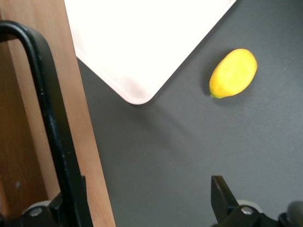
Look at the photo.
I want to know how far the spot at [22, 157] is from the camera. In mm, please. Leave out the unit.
128
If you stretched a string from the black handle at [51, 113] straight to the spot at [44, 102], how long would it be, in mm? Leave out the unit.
6
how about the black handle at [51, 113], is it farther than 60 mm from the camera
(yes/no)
yes
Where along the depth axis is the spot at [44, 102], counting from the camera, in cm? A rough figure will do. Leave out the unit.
11
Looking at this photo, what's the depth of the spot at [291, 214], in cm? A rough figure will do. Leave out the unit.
9
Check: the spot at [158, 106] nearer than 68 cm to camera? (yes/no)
yes
